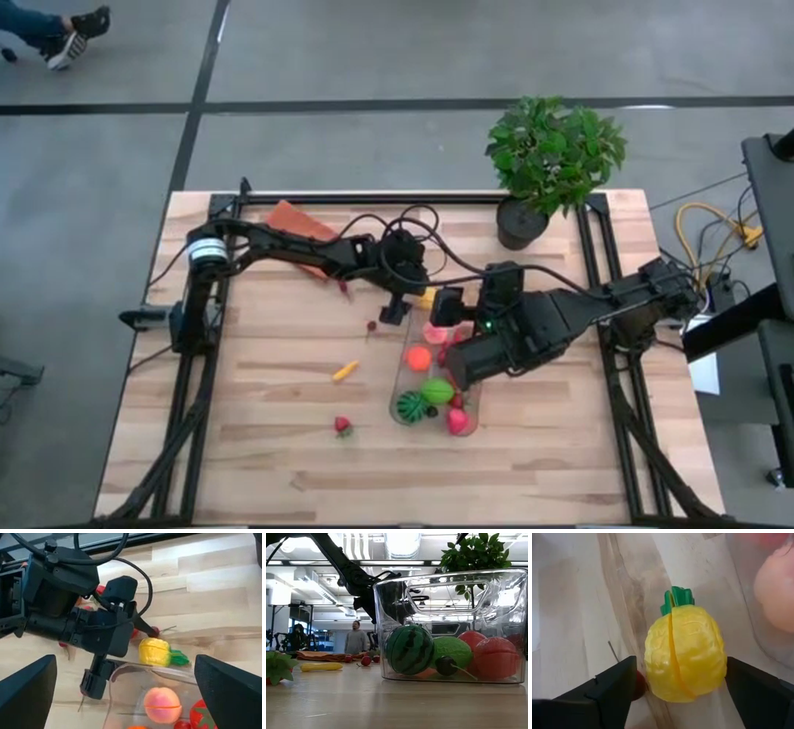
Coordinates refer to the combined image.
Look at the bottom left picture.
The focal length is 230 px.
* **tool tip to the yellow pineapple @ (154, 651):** 10.6 inches
